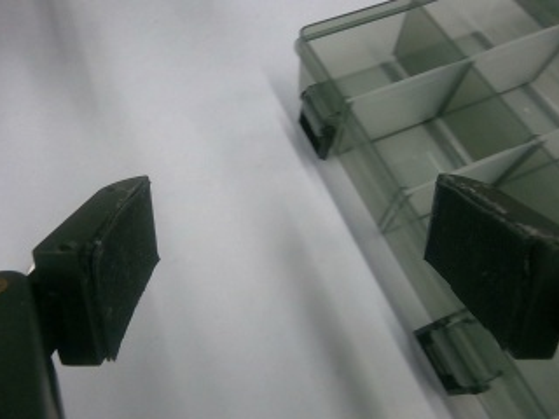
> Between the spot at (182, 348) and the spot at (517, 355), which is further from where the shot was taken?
The spot at (182, 348)
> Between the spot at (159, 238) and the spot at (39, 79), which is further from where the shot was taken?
The spot at (39, 79)
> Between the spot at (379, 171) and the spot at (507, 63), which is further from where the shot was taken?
The spot at (507, 63)
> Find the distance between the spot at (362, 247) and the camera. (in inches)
7 inches
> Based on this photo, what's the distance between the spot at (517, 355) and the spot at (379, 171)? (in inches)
4 inches
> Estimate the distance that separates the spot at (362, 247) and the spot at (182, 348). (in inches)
4 inches
